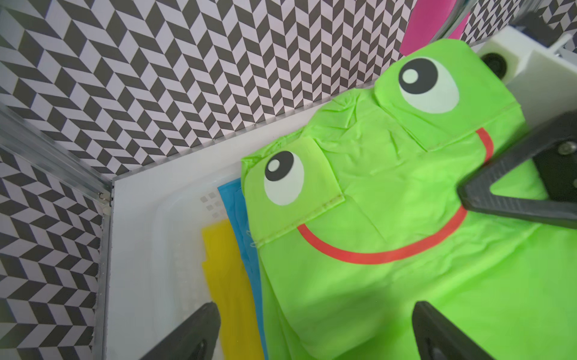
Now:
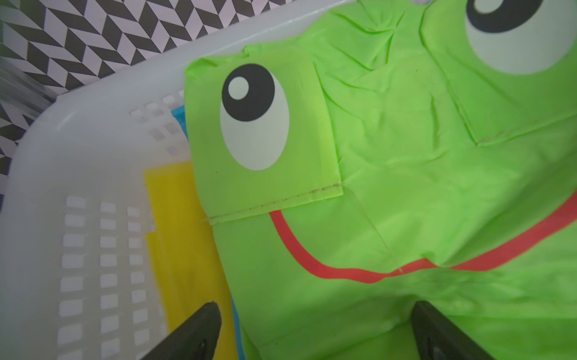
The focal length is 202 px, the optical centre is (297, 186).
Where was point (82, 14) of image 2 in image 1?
[142, 129]
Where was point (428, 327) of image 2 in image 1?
on the gripper
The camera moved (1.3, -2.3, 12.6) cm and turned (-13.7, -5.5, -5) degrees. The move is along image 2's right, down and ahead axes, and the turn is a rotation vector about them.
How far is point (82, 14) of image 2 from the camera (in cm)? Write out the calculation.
Same point in image 1: (142, 129)
Lens distortion: small, but non-square pixels can throw off triangulation
Depth ≈ 23.7 cm
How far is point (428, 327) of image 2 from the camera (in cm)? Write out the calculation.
Same point in image 1: it moves with the camera, so can't triangulate
Depth ≈ 7.6 cm
